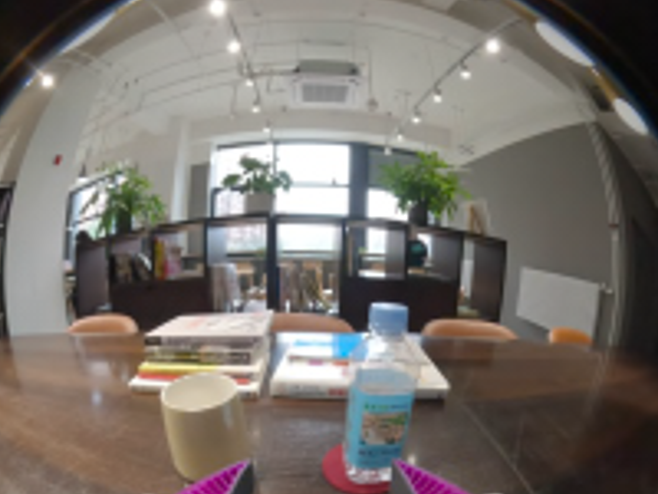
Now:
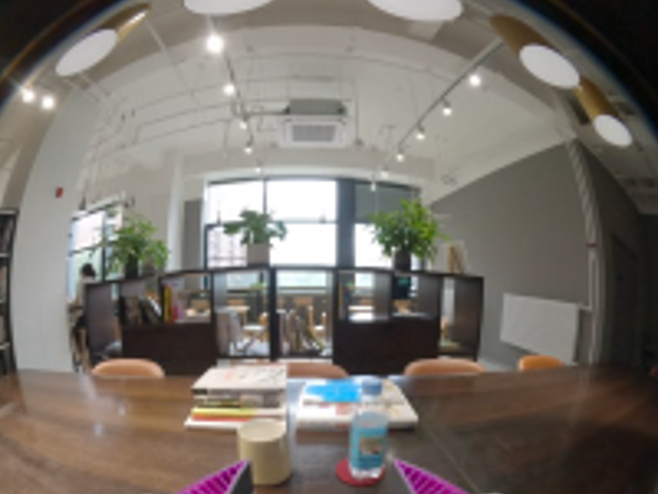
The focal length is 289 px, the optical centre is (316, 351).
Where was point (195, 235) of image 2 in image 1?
[202, 199]
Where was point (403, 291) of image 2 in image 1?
[417, 259]
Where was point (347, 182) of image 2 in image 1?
[360, 147]
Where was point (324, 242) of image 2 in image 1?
[335, 206]
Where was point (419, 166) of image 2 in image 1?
[435, 134]
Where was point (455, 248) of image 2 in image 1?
[477, 209]
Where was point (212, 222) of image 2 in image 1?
[219, 185]
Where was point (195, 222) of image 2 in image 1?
[202, 186]
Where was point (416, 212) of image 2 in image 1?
[434, 165]
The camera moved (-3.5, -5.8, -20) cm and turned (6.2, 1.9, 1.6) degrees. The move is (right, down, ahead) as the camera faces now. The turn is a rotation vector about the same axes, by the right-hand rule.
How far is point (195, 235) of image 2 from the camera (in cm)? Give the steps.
Match in image 1: (202, 199)
Lens distortion: too large to triangulate
Estimated depth ~ 592.8 cm
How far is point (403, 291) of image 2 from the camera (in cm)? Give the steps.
Match in image 1: (417, 259)
Lens distortion: too large to triangulate
Estimated depth ~ 519.2 cm
